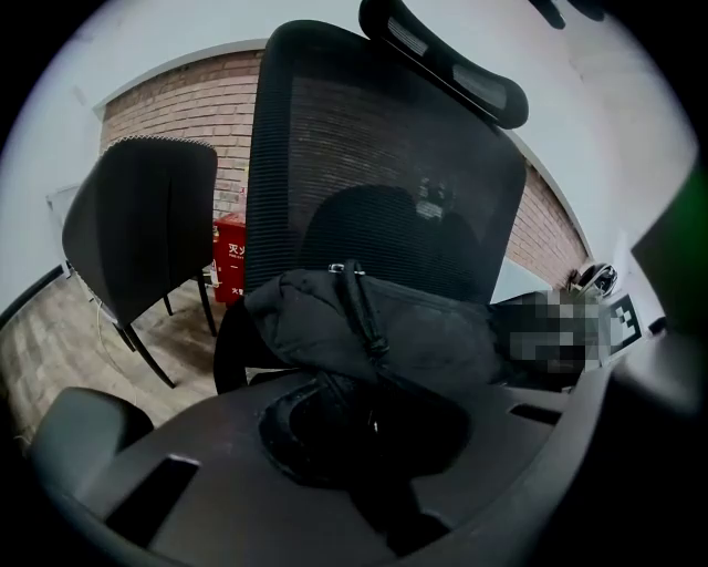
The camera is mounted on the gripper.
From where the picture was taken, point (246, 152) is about 59.7 centimeters away.
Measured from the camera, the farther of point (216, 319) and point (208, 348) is point (216, 319).
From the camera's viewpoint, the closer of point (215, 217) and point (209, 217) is point (209, 217).
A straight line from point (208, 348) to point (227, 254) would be 43.8 centimeters long.
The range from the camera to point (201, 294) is 51.8 centimeters.
